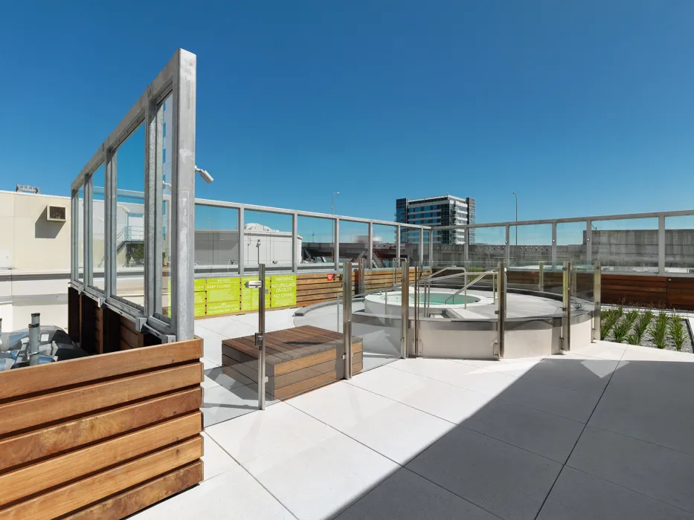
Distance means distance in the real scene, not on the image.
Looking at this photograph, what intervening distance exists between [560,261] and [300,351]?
4.53 meters

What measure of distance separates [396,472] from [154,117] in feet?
8.76

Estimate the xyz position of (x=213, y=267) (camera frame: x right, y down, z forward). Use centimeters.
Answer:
(-265, 15, 697)

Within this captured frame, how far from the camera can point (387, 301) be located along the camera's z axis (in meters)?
4.54

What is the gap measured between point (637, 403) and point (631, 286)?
26.6 feet

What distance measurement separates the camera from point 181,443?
5.90ft

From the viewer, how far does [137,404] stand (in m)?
1.63

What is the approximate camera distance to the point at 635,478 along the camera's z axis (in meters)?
2.01

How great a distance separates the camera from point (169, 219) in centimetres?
204

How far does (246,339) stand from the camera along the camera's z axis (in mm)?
3488

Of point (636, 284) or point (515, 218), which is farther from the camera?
point (515, 218)

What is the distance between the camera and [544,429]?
2617mm

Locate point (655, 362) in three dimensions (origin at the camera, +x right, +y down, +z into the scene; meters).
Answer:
(3.79, 1.26, 4.32)

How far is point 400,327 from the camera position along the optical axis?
14.9 ft

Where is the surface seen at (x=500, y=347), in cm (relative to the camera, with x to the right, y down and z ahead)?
(196, 112, 450)

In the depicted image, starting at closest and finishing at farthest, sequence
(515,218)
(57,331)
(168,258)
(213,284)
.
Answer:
(168,258) → (57,331) → (213,284) → (515,218)

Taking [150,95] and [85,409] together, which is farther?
[150,95]

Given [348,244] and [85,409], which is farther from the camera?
[348,244]

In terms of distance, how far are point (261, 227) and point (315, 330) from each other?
4.50 meters

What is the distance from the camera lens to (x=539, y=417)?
282 centimetres

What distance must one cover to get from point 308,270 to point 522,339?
5.14 meters

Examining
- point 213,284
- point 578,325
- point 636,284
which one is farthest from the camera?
point 636,284

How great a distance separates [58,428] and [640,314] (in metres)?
9.04
